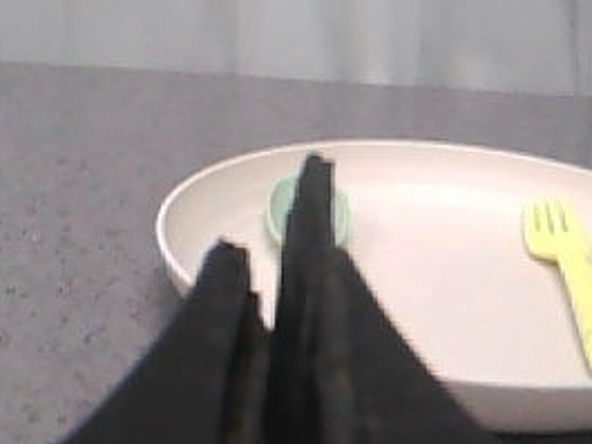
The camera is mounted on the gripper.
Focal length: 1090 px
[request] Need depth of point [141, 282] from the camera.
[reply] 17 inches, roughly.
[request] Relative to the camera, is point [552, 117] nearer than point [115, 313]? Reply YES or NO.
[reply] NO.
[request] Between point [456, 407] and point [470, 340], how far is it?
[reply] About 13 inches.
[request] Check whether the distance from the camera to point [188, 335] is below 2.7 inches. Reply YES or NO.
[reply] NO.
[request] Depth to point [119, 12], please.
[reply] It's roughly 30 inches from the lens.
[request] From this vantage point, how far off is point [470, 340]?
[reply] That's 16 inches.
